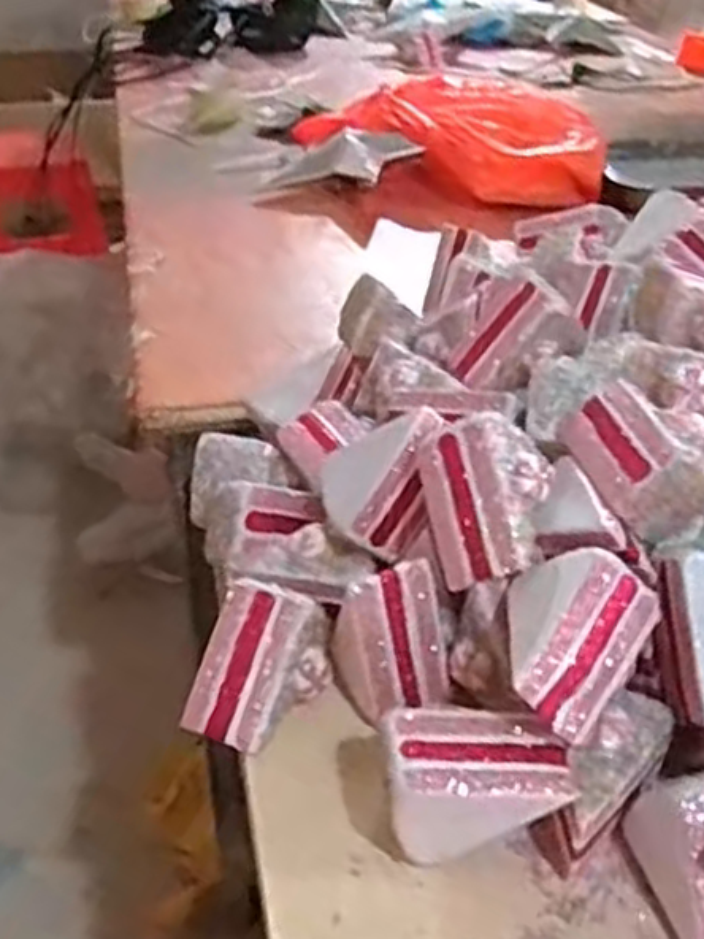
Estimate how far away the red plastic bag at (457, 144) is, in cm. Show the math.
Endpoints: (293, 126), (603, 178)
Actual span ≈ 40.8 cm
Span in the image = √((603 - 293)² + (178 - 126)²) = 314 px
Focal length ≈ 990 px
Depth = focal length · actual span / span in the image = 990 · 40.8 / 314 = 128.6 cm
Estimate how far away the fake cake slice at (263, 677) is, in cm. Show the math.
Endpoints: (293, 591), (235, 750)
Actual span ≈ 9.2 cm
Span in the image = √((293 - 235)² + (750 - 591)²) = 169 px
Depth = focal length · actual span / span in the image = 990 · 9.2 / 169 = 53.9 cm
